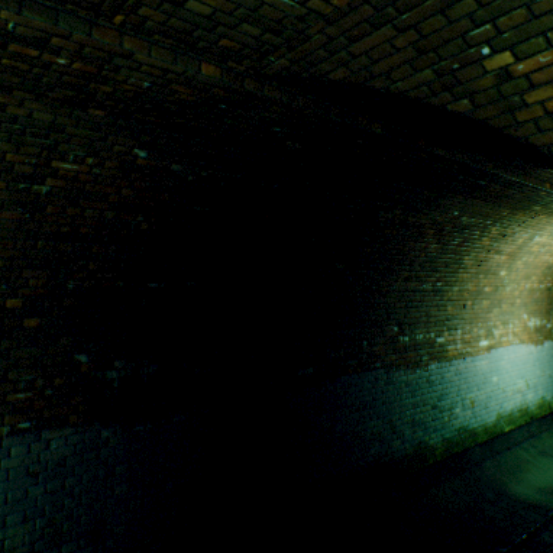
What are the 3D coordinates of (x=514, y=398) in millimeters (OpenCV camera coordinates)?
(5138, 2543, 10463)

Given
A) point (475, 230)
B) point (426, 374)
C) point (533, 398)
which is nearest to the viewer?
point (475, 230)

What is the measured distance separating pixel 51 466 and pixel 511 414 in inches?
363

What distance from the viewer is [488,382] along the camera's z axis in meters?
9.79

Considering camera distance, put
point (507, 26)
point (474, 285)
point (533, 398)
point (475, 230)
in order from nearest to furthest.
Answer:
point (507, 26) → point (475, 230) → point (474, 285) → point (533, 398)

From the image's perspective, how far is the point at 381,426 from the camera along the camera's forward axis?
24.7 ft

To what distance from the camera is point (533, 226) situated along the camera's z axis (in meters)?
8.68

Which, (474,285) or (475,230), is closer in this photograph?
(475,230)

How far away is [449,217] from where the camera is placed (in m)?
7.05

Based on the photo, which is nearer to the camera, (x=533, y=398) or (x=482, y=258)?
(x=482, y=258)

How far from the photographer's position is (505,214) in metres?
7.67

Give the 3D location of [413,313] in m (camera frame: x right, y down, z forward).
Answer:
(2.36, 0.57, 8.14)

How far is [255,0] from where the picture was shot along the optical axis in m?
2.08

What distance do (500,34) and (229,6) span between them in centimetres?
133

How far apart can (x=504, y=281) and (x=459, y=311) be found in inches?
66.4

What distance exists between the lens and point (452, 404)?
8.86 meters

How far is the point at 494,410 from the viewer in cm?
984

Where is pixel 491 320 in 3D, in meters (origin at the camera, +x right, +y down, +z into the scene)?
(4.53, 0.85, 9.99)

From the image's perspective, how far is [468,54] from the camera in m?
2.29

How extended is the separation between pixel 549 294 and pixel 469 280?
4190mm

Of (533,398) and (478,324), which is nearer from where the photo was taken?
(478,324)

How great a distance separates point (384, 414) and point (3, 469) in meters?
5.28

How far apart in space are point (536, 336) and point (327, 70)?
10927 mm
